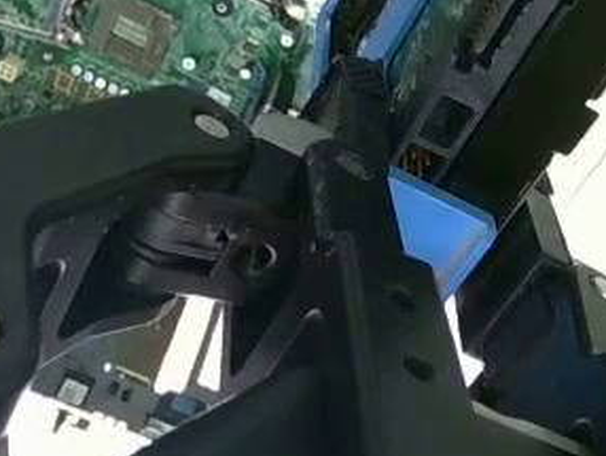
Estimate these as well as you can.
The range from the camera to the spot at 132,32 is 18 in.
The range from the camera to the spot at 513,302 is 5 in.
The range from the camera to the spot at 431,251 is 5 in.
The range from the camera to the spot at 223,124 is 4 in.
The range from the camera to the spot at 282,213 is 5 in.
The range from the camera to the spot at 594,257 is 21 in.
